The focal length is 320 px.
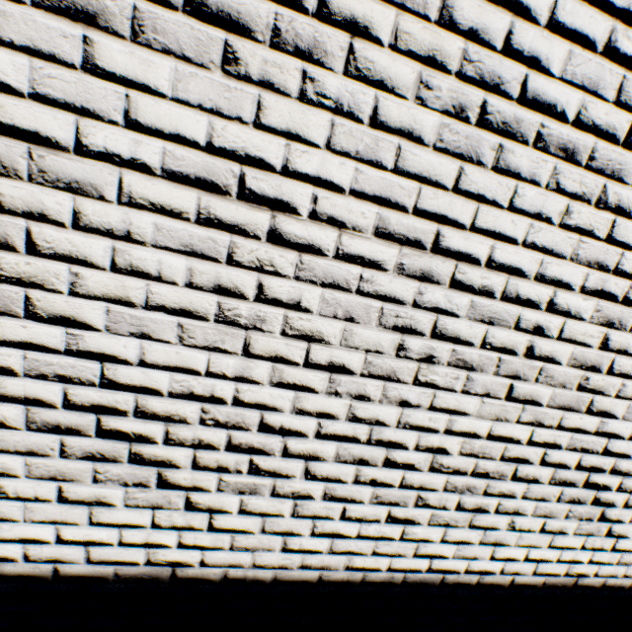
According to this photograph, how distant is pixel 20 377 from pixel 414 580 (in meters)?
2.25

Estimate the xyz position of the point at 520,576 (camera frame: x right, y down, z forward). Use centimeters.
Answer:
(130, 165, 201)

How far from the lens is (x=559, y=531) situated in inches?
76.1

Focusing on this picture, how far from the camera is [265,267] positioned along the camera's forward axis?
3.92ft

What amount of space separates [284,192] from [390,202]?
1.31 ft

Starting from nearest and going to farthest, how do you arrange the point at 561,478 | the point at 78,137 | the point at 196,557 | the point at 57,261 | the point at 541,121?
the point at 78,137 → the point at 57,261 → the point at 541,121 → the point at 196,557 → the point at 561,478

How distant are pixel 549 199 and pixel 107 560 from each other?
8.30 feet

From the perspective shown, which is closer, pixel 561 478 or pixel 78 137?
pixel 78 137

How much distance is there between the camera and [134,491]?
140cm

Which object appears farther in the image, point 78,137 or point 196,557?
point 196,557

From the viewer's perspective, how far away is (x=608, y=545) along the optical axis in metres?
2.05

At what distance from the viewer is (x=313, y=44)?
101 centimetres

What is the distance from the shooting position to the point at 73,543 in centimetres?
143

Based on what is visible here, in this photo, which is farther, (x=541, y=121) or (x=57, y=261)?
(x=541, y=121)

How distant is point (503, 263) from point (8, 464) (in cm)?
219

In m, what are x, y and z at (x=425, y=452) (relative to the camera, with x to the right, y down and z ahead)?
(0.55, 0.69, 1.58)

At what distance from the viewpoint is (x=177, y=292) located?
1.17 metres

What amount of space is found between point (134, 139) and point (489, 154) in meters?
1.25

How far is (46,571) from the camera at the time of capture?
57.1 inches

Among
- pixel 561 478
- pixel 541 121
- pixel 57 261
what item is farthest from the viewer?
pixel 561 478

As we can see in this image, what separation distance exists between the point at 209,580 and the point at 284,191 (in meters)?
1.91

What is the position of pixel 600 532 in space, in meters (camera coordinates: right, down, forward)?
(1.80, 1.37, 2.00)

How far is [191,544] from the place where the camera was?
1.53 meters
